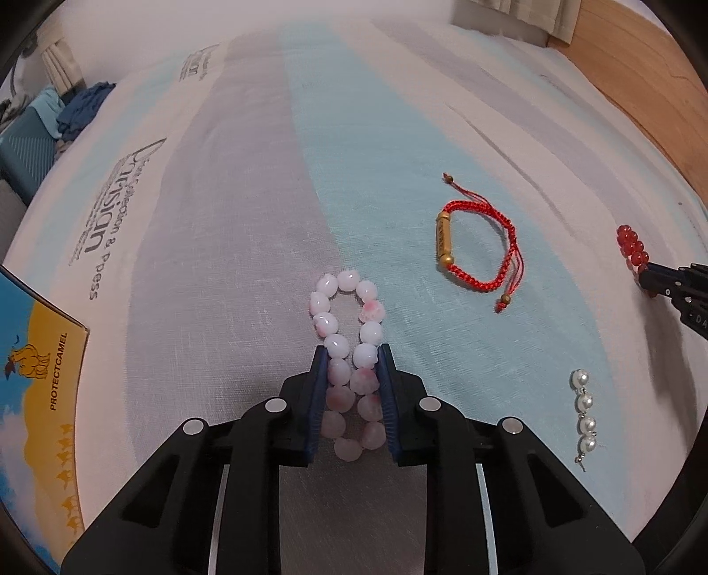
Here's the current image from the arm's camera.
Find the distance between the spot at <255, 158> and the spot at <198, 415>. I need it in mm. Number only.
210

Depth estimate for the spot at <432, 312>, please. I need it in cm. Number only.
13.9

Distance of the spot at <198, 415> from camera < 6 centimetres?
no

